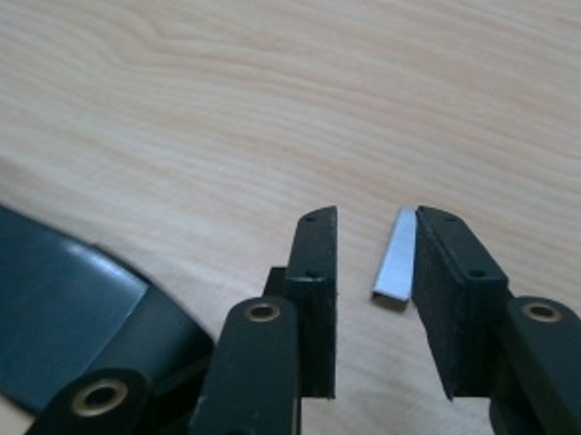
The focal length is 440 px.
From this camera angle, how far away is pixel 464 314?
7.0 centimetres

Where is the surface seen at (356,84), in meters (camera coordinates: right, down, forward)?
(0.032, -0.064, 0.206)

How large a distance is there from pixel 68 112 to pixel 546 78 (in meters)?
0.228

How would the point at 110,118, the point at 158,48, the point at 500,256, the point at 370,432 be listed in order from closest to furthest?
the point at 370,432, the point at 500,256, the point at 110,118, the point at 158,48

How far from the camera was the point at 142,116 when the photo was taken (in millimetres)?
208

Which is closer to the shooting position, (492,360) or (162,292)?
(492,360)

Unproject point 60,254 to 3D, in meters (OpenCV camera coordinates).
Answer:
(-0.076, 0.012, 0.154)

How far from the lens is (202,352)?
0.458ft

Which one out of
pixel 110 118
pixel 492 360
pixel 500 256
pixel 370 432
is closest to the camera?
pixel 492 360

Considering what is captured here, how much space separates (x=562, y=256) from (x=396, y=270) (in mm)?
64

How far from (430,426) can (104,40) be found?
0.786ft

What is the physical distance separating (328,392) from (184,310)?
7.6cm

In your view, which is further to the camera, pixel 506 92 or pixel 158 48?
pixel 158 48

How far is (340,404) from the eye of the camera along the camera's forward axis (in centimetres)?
13.2

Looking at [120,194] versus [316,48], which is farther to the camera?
[316,48]

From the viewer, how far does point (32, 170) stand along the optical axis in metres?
0.197

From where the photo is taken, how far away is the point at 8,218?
16.5 cm

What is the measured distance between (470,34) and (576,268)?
0.137 m

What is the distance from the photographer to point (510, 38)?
214 millimetres

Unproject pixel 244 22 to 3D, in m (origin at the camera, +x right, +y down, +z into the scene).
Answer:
(-0.024, -0.107, 0.241)

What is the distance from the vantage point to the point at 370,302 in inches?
5.83

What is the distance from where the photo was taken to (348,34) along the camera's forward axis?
227 millimetres

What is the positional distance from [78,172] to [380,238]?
0.129m
